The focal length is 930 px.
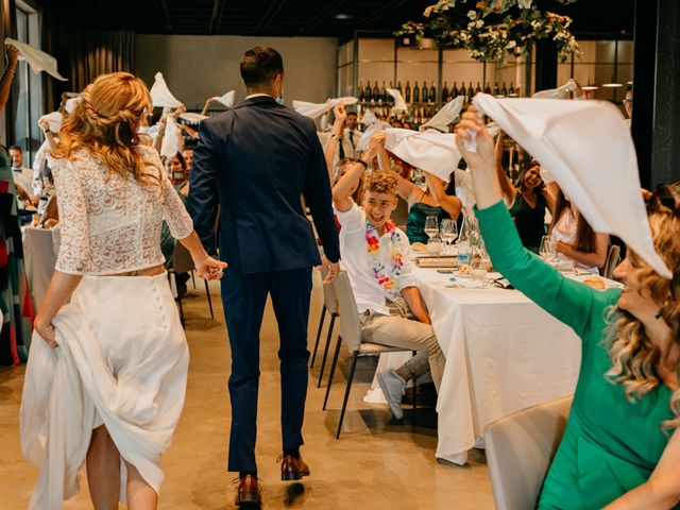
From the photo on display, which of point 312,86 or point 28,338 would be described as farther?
point 312,86

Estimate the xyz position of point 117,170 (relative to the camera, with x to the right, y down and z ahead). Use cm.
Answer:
(-65, -25, 271)

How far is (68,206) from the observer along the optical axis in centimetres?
265

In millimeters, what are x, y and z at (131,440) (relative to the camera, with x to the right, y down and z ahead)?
(-626, 556, 2775)

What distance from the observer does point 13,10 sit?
36.2 ft

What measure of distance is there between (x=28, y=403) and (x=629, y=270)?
1859 millimetres

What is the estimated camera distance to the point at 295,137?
138 inches

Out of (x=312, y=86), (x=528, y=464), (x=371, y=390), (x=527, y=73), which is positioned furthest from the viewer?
(x=312, y=86)

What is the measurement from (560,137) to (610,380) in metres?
0.56

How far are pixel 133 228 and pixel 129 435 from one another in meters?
0.62

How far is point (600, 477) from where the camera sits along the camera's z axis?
187cm

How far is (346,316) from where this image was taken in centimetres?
439

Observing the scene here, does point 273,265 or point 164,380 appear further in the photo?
point 273,265

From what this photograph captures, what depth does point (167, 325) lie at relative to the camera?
2.81 metres

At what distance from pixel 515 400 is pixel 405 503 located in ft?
2.31

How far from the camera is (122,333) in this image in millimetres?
2744

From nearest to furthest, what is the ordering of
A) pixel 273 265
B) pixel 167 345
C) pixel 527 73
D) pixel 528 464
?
pixel 528 464 → pixel 167 345 → pixel 273 265 → pixel 527 73

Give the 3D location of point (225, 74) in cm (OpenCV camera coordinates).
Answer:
(-231, -364, 1872)

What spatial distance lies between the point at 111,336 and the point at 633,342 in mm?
1551

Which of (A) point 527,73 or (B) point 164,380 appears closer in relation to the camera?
(B) point 164,380

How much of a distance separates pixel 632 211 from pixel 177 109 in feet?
25.9

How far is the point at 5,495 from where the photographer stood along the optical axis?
367cm

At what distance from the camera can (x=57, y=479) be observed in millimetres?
2756
